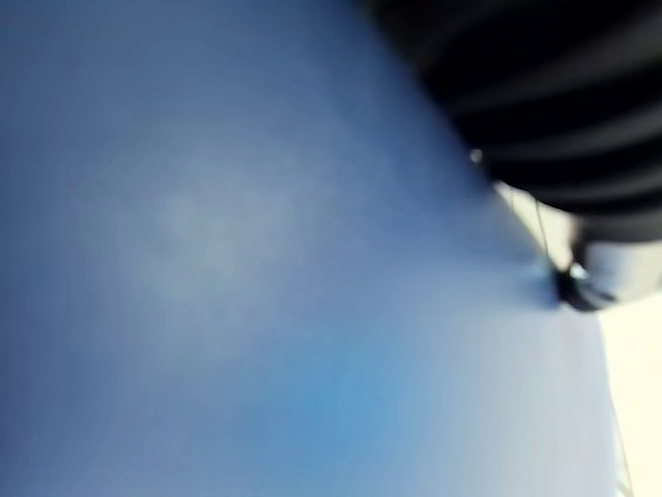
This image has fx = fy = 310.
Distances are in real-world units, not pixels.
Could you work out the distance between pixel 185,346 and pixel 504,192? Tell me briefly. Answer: Straight-line distance, pixel 185,346 to pixel 504,192: 9.4 cm.
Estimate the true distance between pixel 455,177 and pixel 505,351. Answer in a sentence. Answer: The estimated distance from pixel 505,351 to pixel 455,177 is 6.8 cm.
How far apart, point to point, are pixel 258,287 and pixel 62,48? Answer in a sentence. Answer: The distance separating pixel 258,287 and pixel 62,48 is roughly 2.5 cm.
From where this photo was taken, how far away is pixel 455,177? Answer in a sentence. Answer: The distance from the camera to pixel 455,177 is 7.0 cm.
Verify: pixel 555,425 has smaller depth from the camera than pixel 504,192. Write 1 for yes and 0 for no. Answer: 0
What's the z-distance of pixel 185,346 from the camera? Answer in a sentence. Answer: From where the picture was taken, pixel 185,346 is about 2.8 cm away.
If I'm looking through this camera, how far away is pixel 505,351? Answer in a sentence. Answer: Judging by eye, pixel 505,351 is 10.5 cm from the camera.
